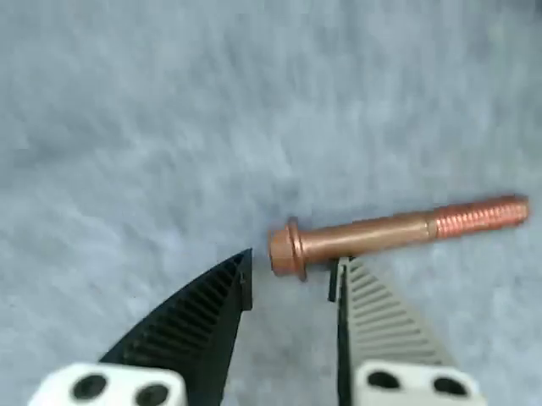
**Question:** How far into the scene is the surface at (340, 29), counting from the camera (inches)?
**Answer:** 3.8 inches

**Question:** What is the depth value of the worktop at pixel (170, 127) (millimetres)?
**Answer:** 106 millimetres

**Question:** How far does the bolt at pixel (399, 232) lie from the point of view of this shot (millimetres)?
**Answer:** 115 millimetres

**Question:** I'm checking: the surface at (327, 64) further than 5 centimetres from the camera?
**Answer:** yes

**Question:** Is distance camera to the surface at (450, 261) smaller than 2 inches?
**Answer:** no

